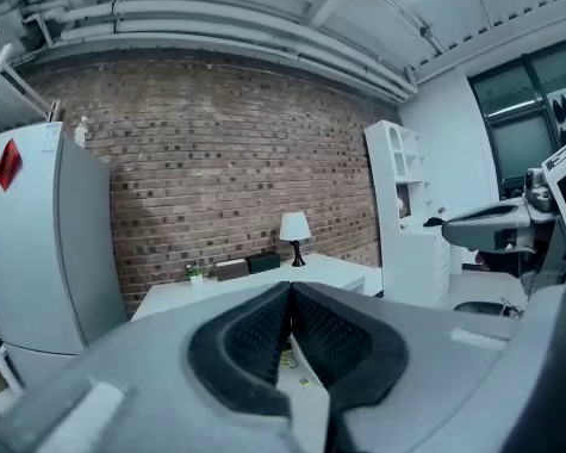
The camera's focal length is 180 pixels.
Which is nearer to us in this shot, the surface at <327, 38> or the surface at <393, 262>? the surface at <327, 38>
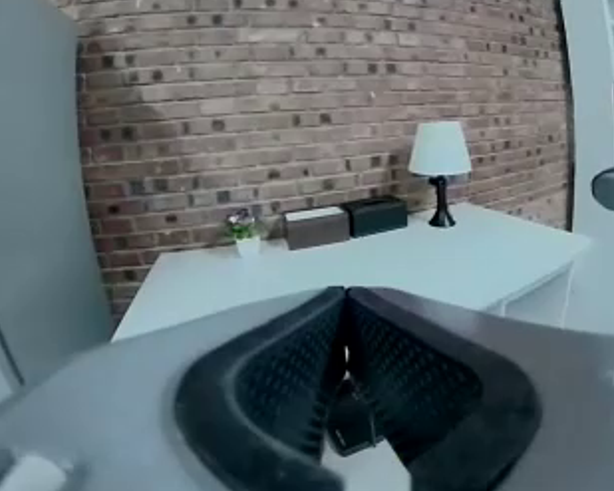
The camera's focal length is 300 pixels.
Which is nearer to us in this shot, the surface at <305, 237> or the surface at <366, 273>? the surface at <366, 273>
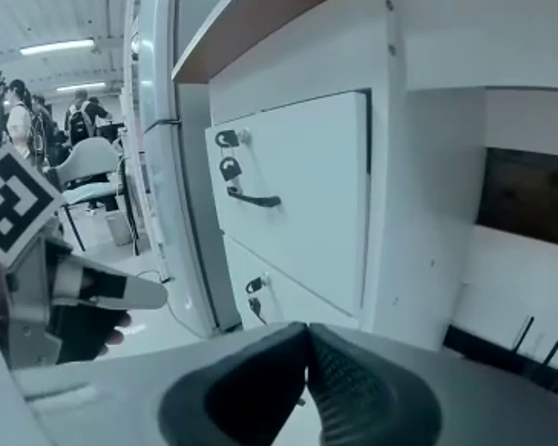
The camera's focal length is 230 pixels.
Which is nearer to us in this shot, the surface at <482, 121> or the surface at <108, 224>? the surface at <482, 121>
